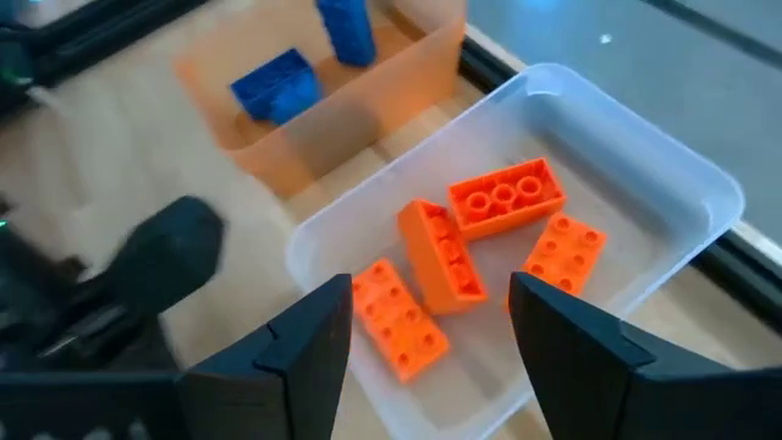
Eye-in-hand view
> Should the arm shift up or down, in the image from its camera, to be aimed at the orange bin @ (403, 61)?
up
